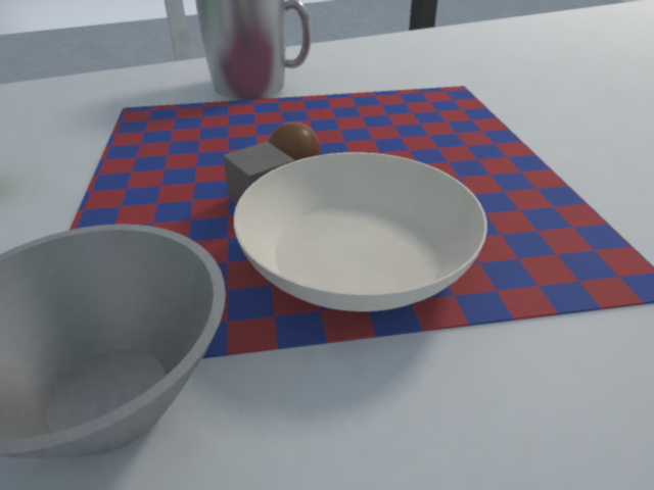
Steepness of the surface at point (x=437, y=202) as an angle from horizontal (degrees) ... 52
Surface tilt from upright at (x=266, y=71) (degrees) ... 6
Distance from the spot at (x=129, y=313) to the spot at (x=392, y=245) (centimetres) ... 16.2
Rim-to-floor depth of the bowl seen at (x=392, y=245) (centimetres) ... 3.1
